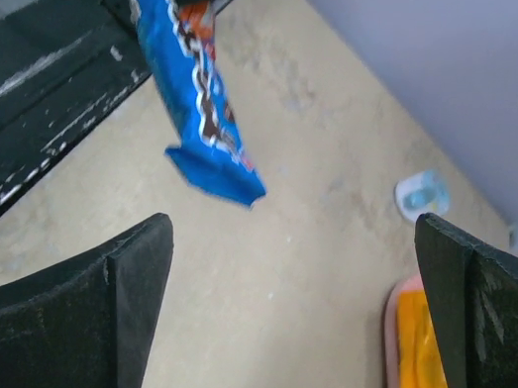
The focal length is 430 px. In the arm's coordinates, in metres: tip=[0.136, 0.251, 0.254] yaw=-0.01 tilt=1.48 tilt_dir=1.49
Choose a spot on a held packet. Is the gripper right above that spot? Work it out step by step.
Held packet: at (198, 82)
Going straight down, the gripper lands at: (83, 338)
Gap right in the picture: about -0.037 m, after correcting for the viewing angle (in raw pixels, the point is right of the landing spot)
Gap up in the picture: about 0.055 m
Picture right, in the arm's axes = (cos(yaw), sin(yaw)) = (cos(-0.01), sin(-0.01)) = (1.000, -0.010)
Picture up, in the arm's axes = (-sin(yaw), cos(yaw)) = (0.010, 1.000)
Move = gap right * picture right + gap up * picture up = -0.037 * (1.000, -0.010) + 0.055 * (0.010, 1.000) = (-0.036, 0.055) m
Goal = tip + move = (0.136, 0.251) + (-0.036, 0.055) = (0.100, 0.306) m
Length of the move = sqrt((-0.036)^2 + 0.055^2) = 0.066 m
Lined up (within 0.02 m)? 0.066 >= 0.02, so no
